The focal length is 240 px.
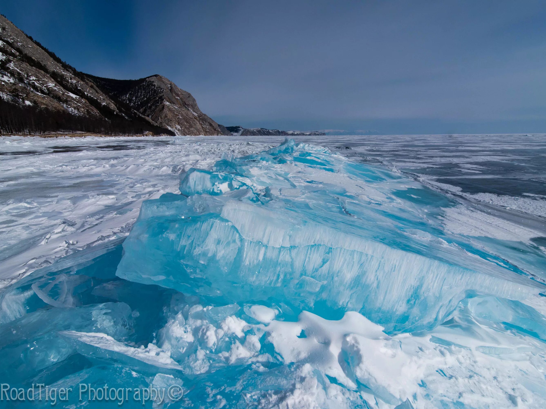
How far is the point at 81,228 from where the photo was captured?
353 centimetres

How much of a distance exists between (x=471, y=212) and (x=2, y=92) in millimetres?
65078

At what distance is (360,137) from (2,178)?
62336 mm

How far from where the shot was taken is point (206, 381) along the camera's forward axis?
56.1 inches

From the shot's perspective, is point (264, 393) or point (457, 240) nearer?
point (264, 393)

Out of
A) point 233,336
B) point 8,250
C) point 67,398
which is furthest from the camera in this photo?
point 8,250

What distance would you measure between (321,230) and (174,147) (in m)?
20.7

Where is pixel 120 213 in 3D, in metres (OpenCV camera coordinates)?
(-2.71, 0.15, 4.18)

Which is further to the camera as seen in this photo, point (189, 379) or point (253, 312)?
point (253, 312)

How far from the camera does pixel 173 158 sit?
11361 millimetres

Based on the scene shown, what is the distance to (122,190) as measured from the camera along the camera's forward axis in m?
5.78

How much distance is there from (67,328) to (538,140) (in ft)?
143

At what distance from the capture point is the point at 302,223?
2.16 m

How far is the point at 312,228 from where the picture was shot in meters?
2.12

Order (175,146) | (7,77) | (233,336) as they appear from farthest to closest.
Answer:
(7,77), (175,146), (233,336)

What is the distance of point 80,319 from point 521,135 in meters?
76.7

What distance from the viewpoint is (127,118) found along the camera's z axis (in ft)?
231

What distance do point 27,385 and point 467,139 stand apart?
4882cm

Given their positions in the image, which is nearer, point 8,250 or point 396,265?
point 396,265

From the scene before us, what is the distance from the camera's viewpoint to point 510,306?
2052 millimetres

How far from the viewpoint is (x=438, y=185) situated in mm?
6641

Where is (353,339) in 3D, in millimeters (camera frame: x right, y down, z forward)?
(520, 881, 1580)

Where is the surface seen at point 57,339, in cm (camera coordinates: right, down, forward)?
(-134, 84, 146)
